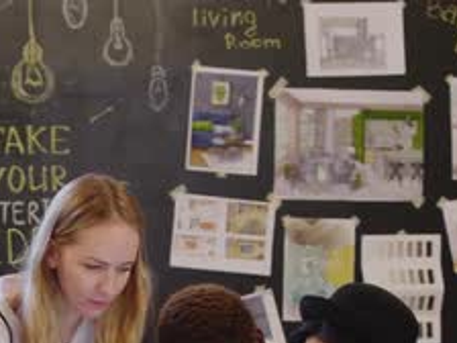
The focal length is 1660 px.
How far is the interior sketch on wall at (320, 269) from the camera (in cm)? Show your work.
Edge pixels: (293, 216), (293, 322)
Real size ≈ 29.1 cm
Size in pixels = 322 − 216 = 106 px
Depth = focal length × real size / size in pixels = 1660 × 29.1 / 106 = 455.7 cm
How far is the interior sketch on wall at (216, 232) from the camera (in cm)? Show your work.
Edge pixels: (171, 232), (274, 232)
Real size ≈ 28.0 cm
Size in pixels = 274 − 171 = 103 px
Depth = focal length × real size / size in pixels = 1660 × 28.0 / 103 = 451.3 cm
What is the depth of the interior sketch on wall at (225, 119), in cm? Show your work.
Edge pixels: (229, 68), (218, 175)
Real size ≈ 28.8 cm
Size in pixels = √((229 − 218)² + (175 − 68)²) = 108 px
Depth = focal length × real size / size in pixels = 1660 × 28.8 / 108 = 442.7 cm
